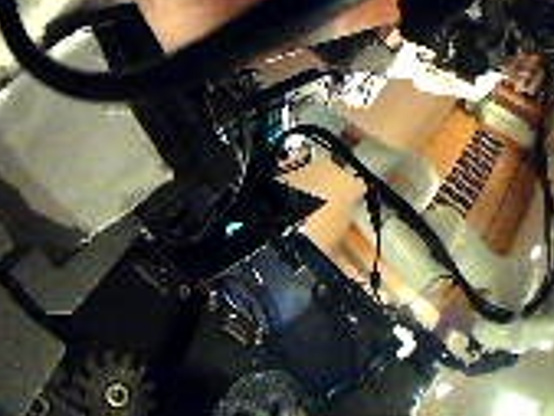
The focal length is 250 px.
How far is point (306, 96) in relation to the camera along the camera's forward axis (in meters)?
0.488

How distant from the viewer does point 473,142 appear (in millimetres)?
4308

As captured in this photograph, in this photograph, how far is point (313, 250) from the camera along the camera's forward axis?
2.987 ft

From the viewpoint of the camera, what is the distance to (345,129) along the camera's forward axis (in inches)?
17.90

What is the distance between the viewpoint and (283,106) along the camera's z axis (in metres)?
0.473

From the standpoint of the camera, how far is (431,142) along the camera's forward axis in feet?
14.797

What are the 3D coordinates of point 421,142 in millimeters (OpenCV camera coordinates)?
(2854, -1077, 4424)

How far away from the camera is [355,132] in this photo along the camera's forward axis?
450 mm

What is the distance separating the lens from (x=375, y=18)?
0.380 metres

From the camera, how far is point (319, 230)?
3783 millimetres
